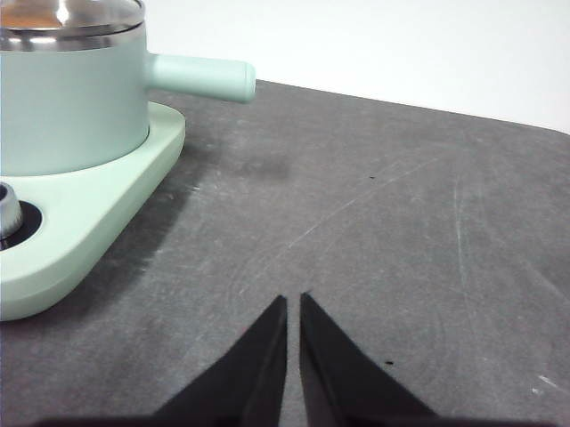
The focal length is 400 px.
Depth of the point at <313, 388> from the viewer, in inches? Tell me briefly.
Somewhere near 3.8 inches.

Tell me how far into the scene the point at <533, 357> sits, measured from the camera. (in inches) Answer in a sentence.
Its depth is about 10.7 inches.

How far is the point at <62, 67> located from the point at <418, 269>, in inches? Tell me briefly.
approx 11.4 inches

